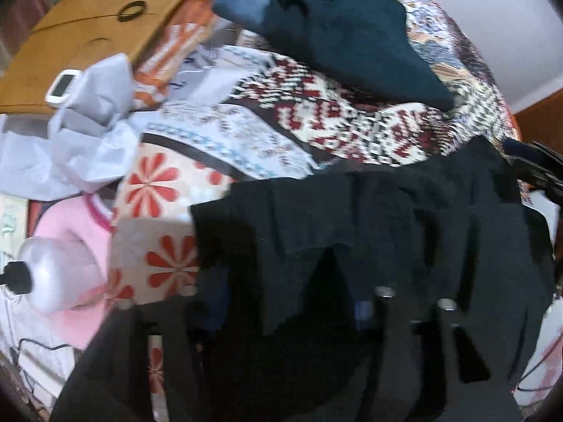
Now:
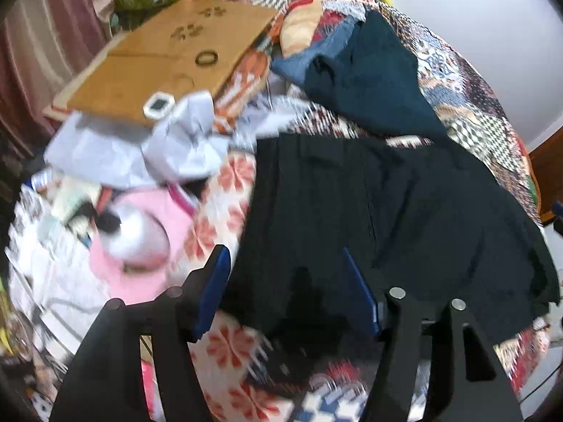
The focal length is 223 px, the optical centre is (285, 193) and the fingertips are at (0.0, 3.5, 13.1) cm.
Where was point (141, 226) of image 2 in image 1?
[53, 268]
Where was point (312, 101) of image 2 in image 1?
[274, 48]
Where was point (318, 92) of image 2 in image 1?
[283, 36]
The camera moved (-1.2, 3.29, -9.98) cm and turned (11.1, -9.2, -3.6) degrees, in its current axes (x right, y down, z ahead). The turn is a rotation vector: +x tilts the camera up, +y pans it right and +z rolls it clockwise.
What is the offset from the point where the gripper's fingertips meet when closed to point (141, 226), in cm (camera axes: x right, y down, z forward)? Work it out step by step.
Same point in image 1: (53, 268)
Lens distortion: too large to triangulate
Depth by eye ≈ 21.3 cm
Right of the camera ≈ -16.4 cm
Down from the camera ≈ 3.9 cm
Offset = (right, down, depth) - fingertips = (-16.4, 3.9, 21.3) - (0.0, 3.5, 13.1) = (-16.4, 0.4, 8.2) cm
Is that point where the fingertips would close? no
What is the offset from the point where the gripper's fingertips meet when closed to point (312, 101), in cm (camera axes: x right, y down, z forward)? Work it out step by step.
Same point in image 1: (274, 48)
Lens distortion: too large to triangulate
Depth by eye ≈ 30.3 cm
Right of the camera ≈ 4.0 cm
Down from the camera ≈ -13.4 cm
Offset = (right, down, depth) - fingertips = (4.0, -13.4, 30.3) - (0.0, 3.5, 13.1) = (4.0, -16.9, 17.2) cm
Is that point where the fingertips would close? no
